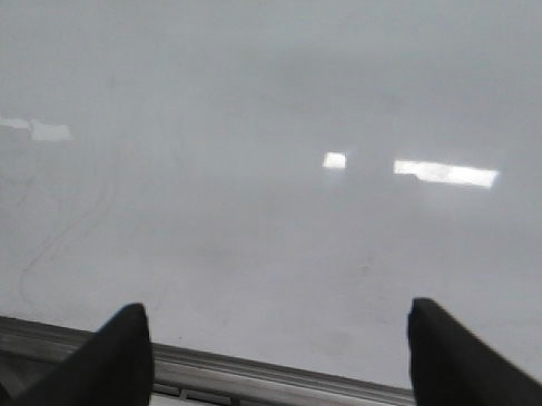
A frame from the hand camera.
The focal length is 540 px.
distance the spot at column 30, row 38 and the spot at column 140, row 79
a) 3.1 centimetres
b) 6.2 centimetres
b

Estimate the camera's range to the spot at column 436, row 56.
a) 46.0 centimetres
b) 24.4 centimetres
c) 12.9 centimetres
b

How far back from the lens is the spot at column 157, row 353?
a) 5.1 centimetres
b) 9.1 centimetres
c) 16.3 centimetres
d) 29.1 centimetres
d

